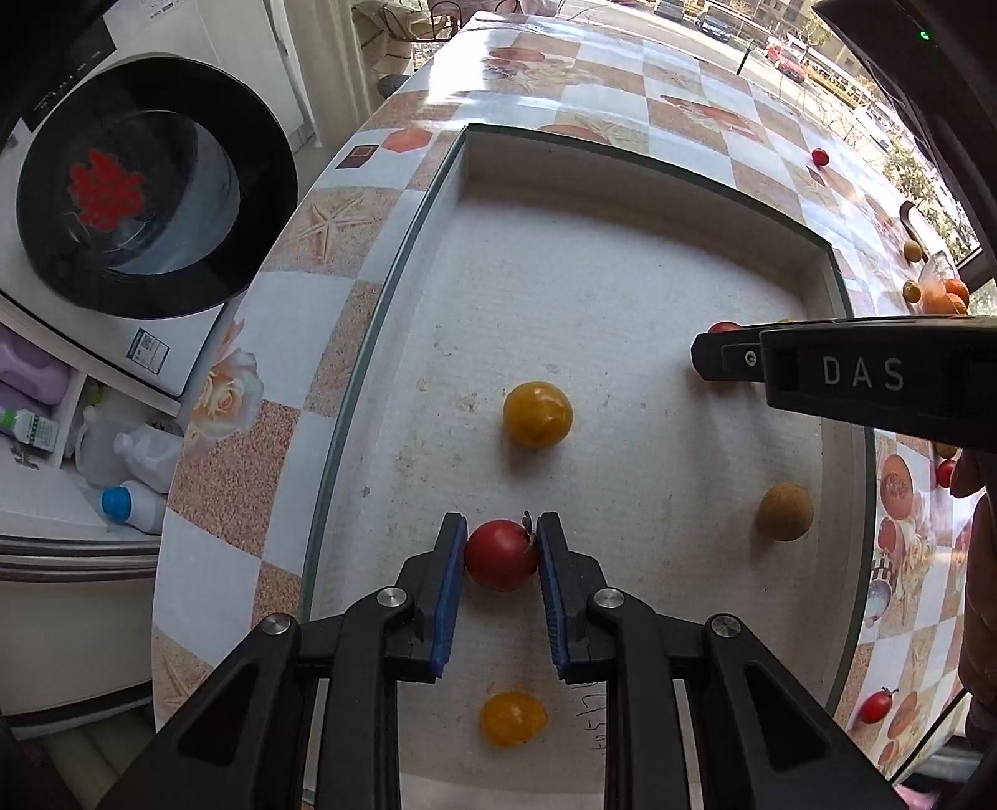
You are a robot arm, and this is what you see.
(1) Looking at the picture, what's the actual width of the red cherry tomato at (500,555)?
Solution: 2.1cm
